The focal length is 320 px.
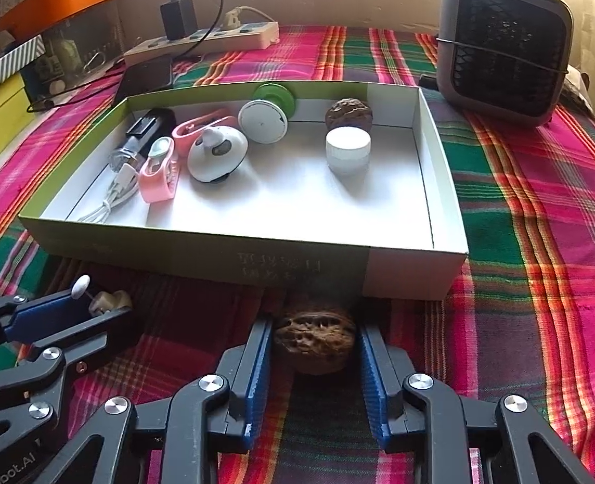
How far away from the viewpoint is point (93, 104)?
0.33m

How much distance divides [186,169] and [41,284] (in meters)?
0.13

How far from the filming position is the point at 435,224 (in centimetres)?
15.1

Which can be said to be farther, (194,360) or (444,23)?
(444,23)

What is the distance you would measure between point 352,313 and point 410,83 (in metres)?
0.26

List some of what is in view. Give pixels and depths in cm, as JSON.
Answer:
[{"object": "shallow green-and-white box", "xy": [189, 251], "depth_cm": 12.8}, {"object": "grey fan heater", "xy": [503, 47], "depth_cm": 17.8}]

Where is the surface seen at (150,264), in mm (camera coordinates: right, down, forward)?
(-72, 11, 144)

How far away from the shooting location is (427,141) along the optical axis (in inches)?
6.81

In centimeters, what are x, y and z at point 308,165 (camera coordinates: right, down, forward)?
(0.6, -4.7, 19.5)

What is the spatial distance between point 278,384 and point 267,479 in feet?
0.13

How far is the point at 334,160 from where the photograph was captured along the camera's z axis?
0.593 feet

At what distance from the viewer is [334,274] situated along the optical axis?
123 millimetres

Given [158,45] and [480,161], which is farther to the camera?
[158,45]

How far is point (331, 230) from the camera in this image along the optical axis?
16.1cm

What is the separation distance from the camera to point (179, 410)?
6.7 centimetres

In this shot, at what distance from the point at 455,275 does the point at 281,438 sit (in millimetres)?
91

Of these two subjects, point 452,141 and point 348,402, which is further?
point 452,141

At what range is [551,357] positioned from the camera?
10.4 cm
